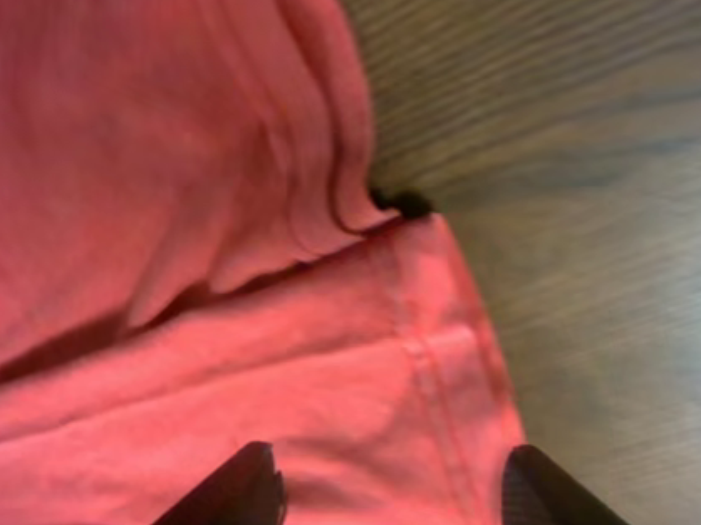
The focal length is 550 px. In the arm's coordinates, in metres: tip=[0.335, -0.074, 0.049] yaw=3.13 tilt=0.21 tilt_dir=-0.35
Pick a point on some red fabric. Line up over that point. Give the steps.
Red fabric: pixel (116, 116)
Spot straight below the gripper: (432, 326)
Gap right in the image ≈ -0.088 m
Gap up in the image ≈ 0.053 m
Image right, in the arm's axes = (cos(yaw), sin(yaw)) = (cos(3.13), sin(3.13)) = (-1.000, 0.012)
Image up, in the arm's axes = (-sin(yaw), cos(yaw)) = (-0.012, -1.000)
Move = gap right × image right + gap up × image up = -0.088 × (-1.000, 0.012) + 0.053 × (-0.012, -1.000) = (0.087, -0.054) m
New position = tip + move = (0.335, -0.074) + (0.087, -0.054) = (0.422, -0.128) m
Length of the move = √(0.087² + (-0.054)²) = 0.102 m
Lined up to begin with (within 0.02 m)? 0.102 ≥ 0.02, so no
